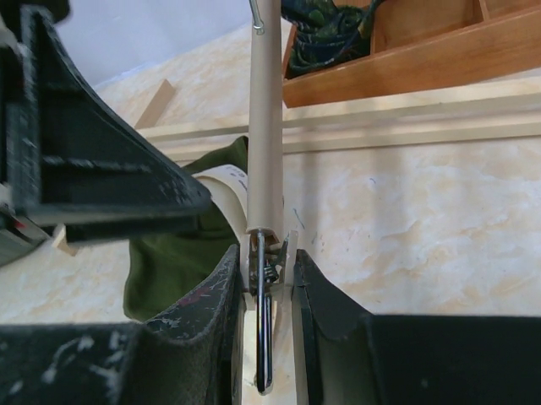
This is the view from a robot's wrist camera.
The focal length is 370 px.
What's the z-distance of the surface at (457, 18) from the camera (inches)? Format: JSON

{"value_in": 13.1}

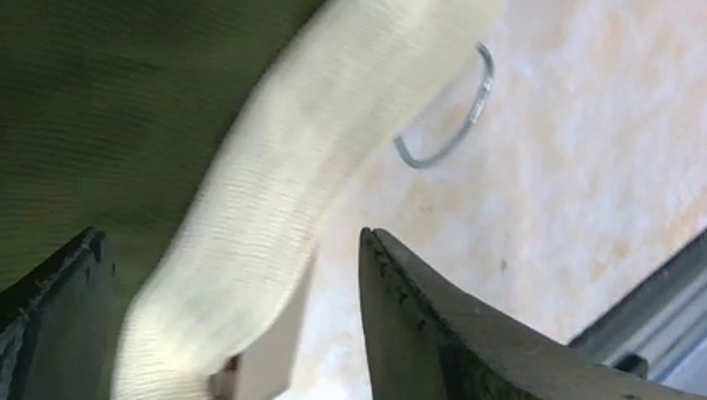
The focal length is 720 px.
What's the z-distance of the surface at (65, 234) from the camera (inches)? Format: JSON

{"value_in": 6.8}

